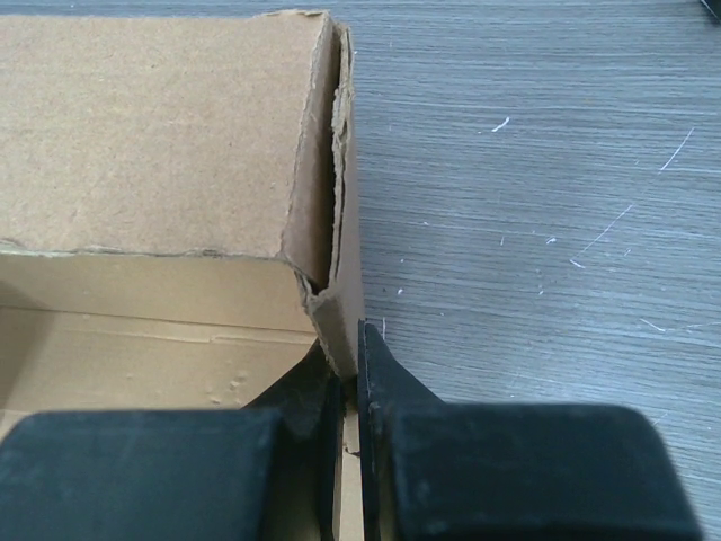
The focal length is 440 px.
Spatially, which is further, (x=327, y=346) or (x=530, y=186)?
(x=530, y=186)

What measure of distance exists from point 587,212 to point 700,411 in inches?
4.45

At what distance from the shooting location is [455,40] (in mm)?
264

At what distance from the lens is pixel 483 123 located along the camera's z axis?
0.836ft

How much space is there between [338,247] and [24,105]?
0.206 feet

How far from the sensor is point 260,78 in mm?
78

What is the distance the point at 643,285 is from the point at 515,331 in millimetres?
70

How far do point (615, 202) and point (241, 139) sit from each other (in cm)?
22.9

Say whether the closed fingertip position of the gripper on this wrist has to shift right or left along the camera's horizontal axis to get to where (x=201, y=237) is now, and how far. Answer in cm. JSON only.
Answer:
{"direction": "left", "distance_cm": 2.0}

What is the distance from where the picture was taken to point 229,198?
0.218 feet

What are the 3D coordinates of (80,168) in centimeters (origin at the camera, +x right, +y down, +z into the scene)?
(-4.4, -1.7, 7.1)

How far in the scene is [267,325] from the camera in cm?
22.9

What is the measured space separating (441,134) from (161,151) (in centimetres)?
21.3

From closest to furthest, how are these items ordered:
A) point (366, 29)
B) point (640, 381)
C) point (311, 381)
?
point (311, 381) → point (640, 381) → point (366, 29)

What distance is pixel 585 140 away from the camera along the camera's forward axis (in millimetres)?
243

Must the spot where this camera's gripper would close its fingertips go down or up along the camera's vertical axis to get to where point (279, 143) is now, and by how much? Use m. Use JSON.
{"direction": "up", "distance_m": 0.039}

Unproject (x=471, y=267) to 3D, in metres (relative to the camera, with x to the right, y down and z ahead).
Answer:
(0.065, -0.004, 0.245)

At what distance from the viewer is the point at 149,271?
0.19m

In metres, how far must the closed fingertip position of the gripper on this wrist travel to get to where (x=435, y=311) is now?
0.11

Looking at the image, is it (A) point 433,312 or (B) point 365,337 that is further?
(A) point 433,312

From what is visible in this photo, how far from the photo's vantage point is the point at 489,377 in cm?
23.6

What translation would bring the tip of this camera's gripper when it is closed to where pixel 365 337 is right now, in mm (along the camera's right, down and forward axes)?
(5, 0, -25)

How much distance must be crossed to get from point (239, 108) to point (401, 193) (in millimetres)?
190

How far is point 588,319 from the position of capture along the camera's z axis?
23.1cm

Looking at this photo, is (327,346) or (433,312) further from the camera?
(433,312)

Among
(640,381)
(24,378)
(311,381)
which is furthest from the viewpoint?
(24,378)

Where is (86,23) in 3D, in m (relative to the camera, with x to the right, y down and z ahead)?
(-0.054, -0.051, 0.088)
